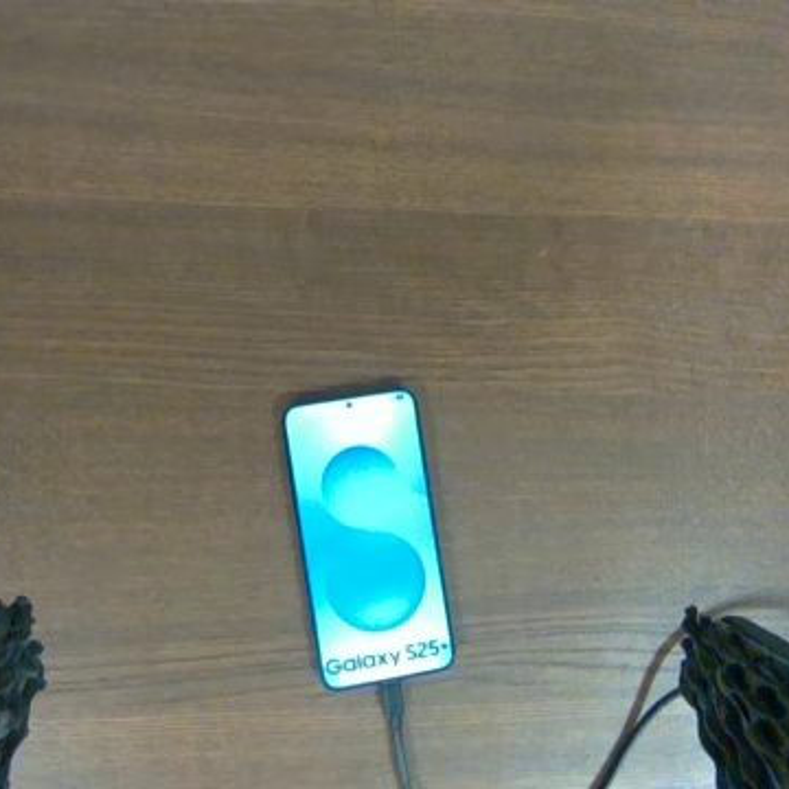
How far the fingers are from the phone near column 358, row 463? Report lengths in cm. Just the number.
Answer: 30
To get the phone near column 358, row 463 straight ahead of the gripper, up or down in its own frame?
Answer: down
